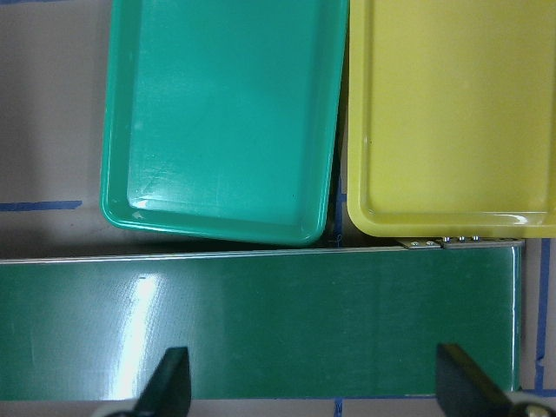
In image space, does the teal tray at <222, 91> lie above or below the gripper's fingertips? Above.
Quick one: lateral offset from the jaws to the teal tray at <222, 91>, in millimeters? Left by 77 mm.
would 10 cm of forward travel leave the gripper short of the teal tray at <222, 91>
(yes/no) Yes.
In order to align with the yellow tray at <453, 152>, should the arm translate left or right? Right.
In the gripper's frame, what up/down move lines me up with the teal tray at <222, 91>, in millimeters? Up by 156 mm.
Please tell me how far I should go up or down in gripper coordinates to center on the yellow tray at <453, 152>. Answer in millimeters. Up by 88 mm.
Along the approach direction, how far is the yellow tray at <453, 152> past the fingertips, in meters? 0.305 m.
